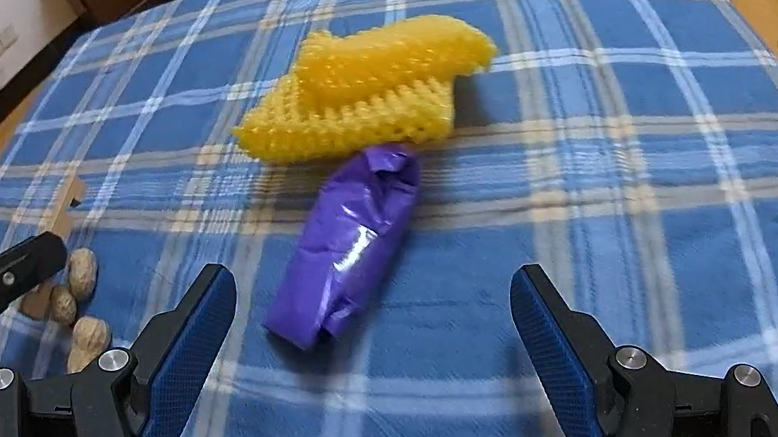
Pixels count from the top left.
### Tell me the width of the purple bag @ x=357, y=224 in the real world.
Best guess: 3.1 cm.

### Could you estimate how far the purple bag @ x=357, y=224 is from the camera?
The camera is 13.9 cm from the purple bag @ x=357, y=224.

